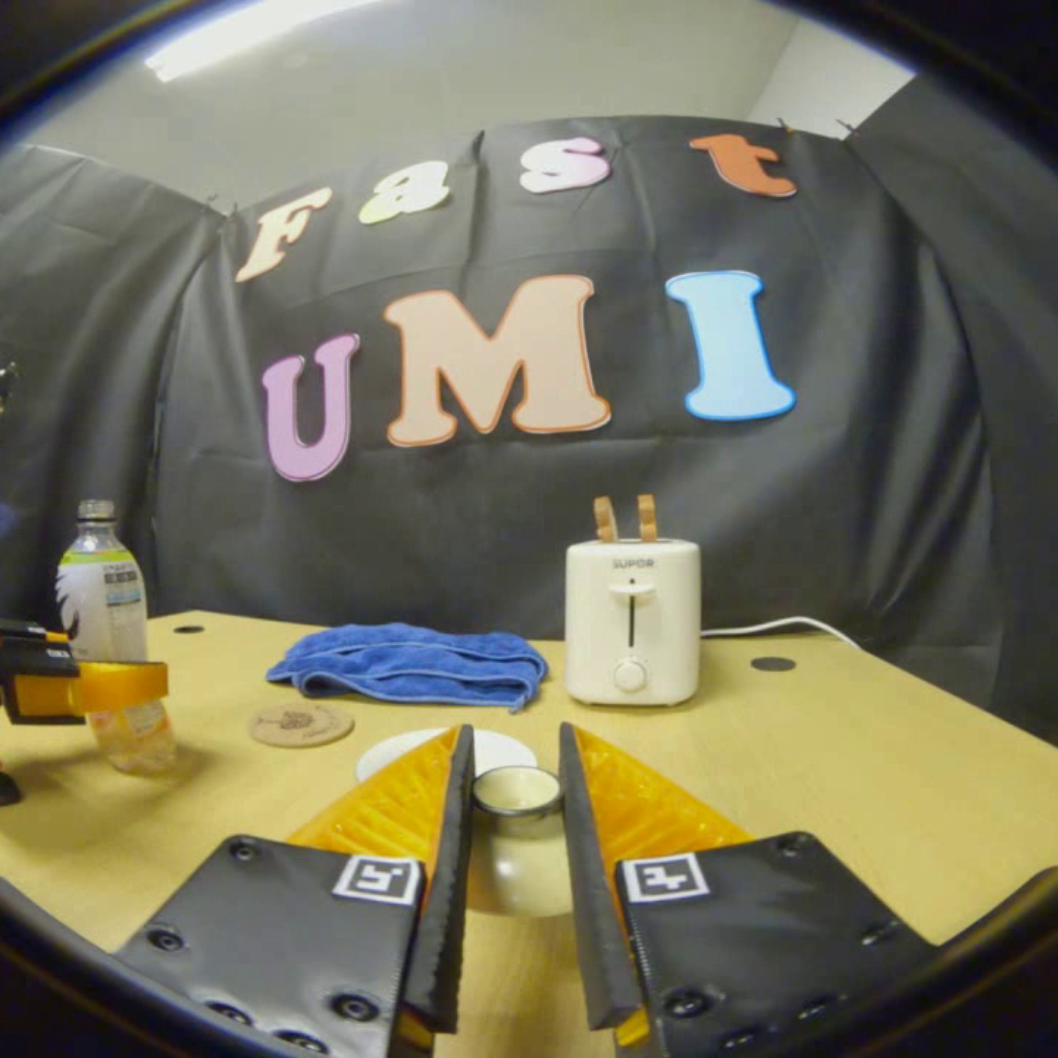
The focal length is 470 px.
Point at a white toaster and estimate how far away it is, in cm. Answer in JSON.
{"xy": [634, 582], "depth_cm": 42.1}
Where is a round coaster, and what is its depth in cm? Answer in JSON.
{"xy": [288, 725], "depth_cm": 36.4}
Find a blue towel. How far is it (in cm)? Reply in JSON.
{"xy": [398, 663], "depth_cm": 49.0}
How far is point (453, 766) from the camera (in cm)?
11.8
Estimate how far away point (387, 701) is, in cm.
45.1
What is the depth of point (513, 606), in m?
0.810
